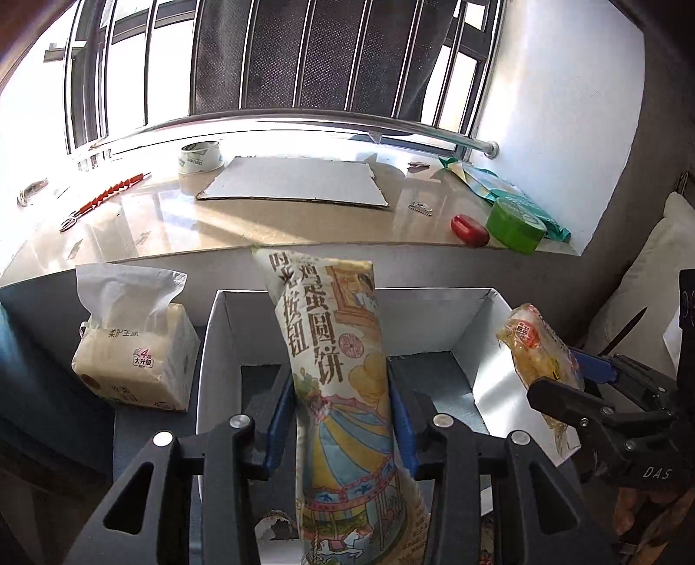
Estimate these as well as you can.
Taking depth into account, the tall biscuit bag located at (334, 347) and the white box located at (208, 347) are 0.122 meters apart.
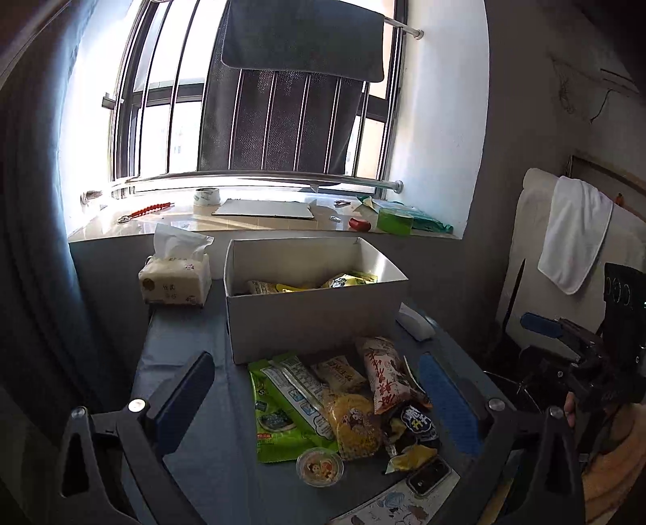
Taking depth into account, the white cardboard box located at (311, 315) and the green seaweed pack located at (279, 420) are 0.149 meters apart.
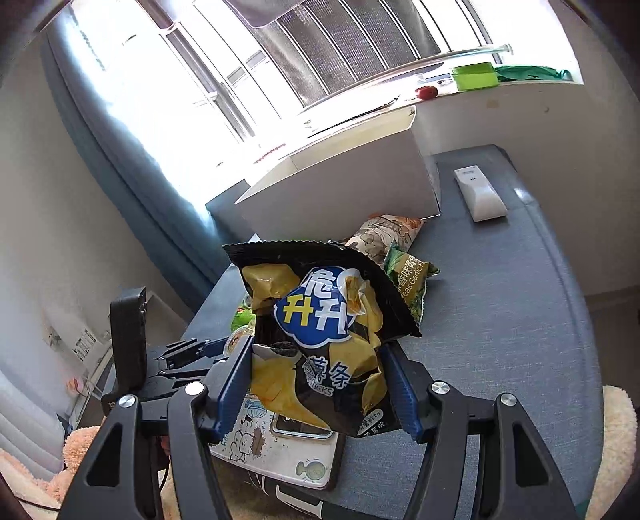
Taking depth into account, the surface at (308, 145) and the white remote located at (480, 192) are 0.422 meters apart.
